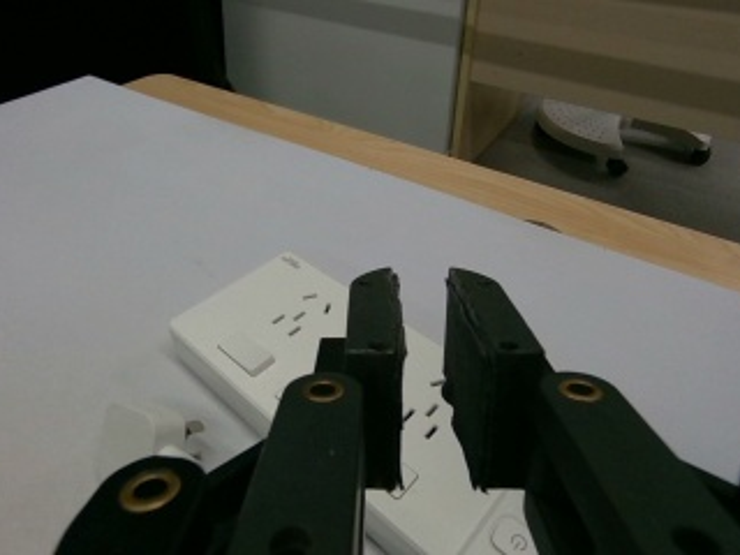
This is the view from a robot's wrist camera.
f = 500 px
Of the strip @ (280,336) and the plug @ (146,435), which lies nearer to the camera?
the plug
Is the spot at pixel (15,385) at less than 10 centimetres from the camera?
no
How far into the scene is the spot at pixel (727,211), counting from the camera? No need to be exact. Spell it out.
one hundred forty-nine centimetres
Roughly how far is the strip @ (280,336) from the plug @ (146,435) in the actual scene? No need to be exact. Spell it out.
eight centimetres
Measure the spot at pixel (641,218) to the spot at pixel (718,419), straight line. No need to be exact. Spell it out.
twenty-one centimetres
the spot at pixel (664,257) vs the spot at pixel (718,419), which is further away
the spot at pixel (664,257)
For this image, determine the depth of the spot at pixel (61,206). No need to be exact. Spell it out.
thirty-nine centimetres
